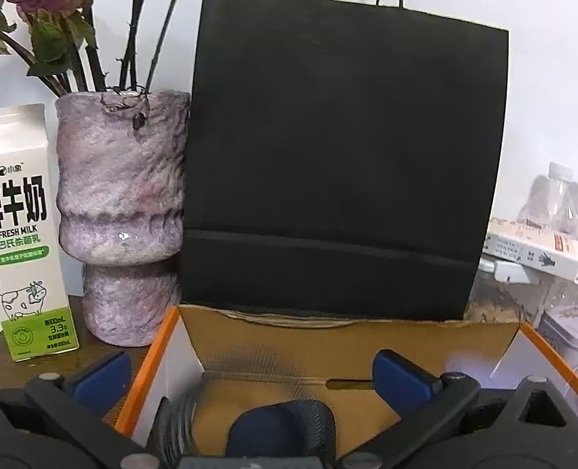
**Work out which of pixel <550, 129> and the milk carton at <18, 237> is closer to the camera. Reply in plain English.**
For pixel <550, 129> versus the milk carton at <18, 237>, closer to the camera is the milk carton at <18, 237>.

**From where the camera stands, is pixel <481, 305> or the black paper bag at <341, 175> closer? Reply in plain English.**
Of pixel <481, 305> and the black paper bag at <341, 175>, the shallower in depth is the black paper bag at <341, 175>.

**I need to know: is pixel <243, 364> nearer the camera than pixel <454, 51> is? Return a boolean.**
False

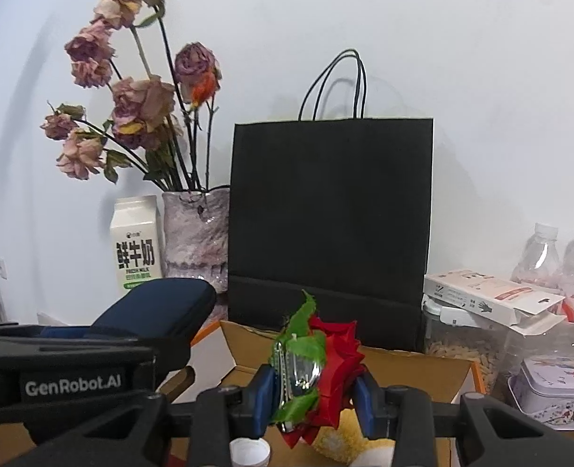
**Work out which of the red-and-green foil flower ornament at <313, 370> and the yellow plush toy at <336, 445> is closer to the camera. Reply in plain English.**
For the red-and-green foil flower ornament at <313, 370> versus the yellow plush toy at <336, 445>, closer to the camera is the red-and-green foil flower ornament.

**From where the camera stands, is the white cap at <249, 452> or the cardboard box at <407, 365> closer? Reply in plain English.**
Of the white cap at <249, 452> and the cardboard box at <407, 365>, the shallower in depth is the white cap.

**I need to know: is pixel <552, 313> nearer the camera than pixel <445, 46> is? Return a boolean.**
True

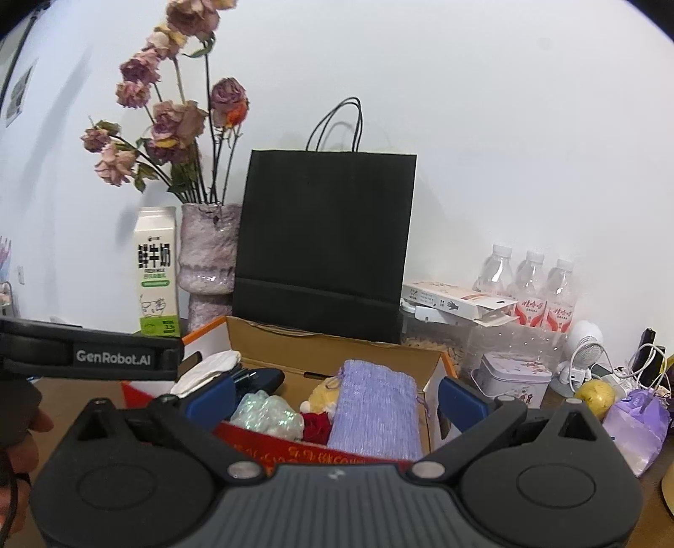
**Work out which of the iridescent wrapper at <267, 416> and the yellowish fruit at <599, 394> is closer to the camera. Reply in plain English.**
For the iridescent wrapper at <267, 416> versus the yellowish fruit at <599, 394>, closer to the camera is the iridescent wrapper.

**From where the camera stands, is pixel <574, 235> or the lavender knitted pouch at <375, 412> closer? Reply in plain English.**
Of pixel <574, 235> and the lavender knitted pouch at <375, 412>, the shallower in depth is the lavender knitted pouch at <375, 412>.

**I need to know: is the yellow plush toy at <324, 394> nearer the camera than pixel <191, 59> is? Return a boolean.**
True

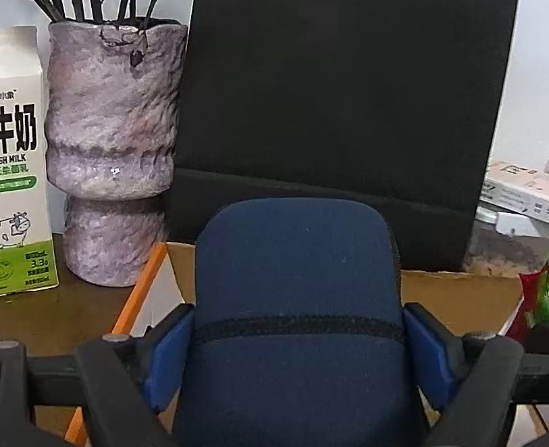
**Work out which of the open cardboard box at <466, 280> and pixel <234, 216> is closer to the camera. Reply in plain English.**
For the open cardboard box at <466, 280> versus pixel <234, 216>, closer to the camera is pixel <234, 216>.

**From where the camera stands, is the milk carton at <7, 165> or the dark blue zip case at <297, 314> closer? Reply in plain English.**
Of the milk carton at <7, 165> and the dark blue zip case at <297, 314>, the shallower in depth is the dark blue zip case.

